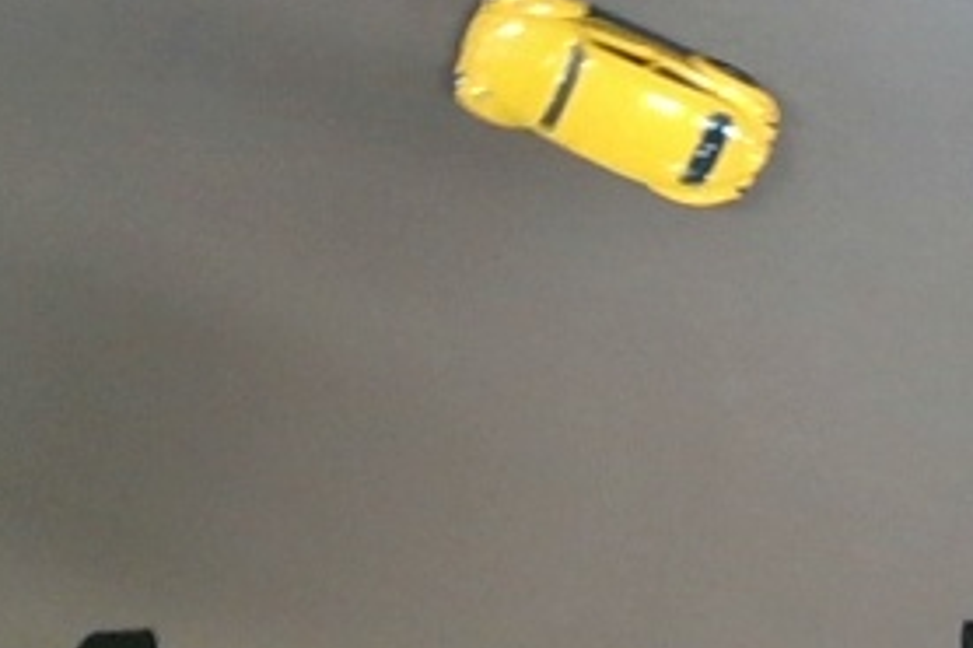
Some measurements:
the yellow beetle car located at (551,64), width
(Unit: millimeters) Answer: 45mm.
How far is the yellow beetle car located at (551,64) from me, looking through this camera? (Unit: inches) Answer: 16.5in.
